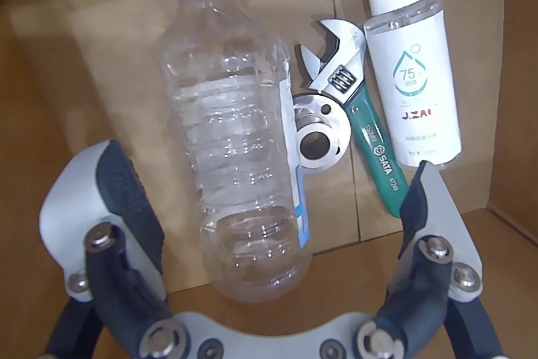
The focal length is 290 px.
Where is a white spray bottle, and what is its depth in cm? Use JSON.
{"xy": [404, 28], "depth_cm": 14.5}
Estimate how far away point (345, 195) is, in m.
0.208
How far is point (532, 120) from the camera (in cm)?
17.1
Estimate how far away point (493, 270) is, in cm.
18.2
